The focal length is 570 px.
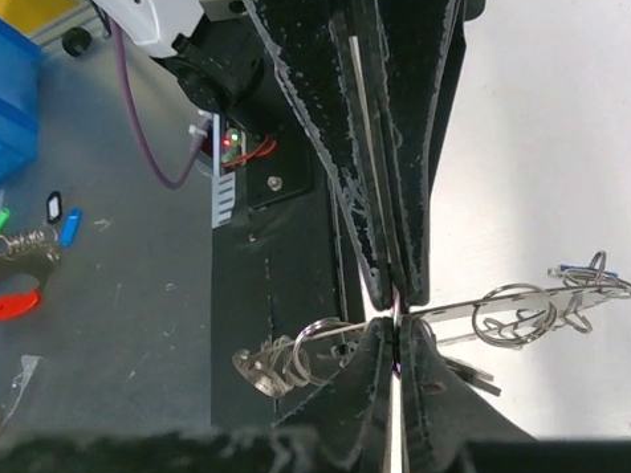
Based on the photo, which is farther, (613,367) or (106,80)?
(106,80)

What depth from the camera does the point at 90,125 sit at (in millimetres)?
769

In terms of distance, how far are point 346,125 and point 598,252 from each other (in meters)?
0.327

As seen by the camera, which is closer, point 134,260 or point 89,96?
point 134,260

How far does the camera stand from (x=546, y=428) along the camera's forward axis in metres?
0.358

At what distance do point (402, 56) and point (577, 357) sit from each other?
0.320 metres

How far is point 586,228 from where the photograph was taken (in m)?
0.392

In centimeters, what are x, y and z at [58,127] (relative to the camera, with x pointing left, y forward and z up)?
(32.7, 80.4, 14.0)

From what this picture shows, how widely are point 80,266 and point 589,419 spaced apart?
551 millimetres

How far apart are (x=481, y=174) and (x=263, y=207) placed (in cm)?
21.4

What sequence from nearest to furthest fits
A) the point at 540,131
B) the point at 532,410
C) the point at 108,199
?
the point at 532,410, the point at 540,131, the point at 108,199

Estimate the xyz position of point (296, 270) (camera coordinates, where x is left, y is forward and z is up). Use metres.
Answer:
(0.015, 0.516, -0.031)

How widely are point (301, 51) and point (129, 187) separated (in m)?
0.603

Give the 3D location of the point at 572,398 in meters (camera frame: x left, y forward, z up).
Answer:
(-0.171, 0.357, -0.108)

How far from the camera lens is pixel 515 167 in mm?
440

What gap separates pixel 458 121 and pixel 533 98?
65 mm

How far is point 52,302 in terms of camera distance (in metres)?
0.678

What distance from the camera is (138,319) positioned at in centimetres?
59.7

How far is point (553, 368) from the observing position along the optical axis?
370 millimetres

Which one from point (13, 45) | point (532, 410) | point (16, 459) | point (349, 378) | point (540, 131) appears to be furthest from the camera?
point (13, 45)

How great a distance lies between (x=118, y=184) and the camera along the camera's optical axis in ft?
2.281

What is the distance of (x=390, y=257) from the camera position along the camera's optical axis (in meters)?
0.133

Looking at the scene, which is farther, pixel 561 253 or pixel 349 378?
pixel 561 253
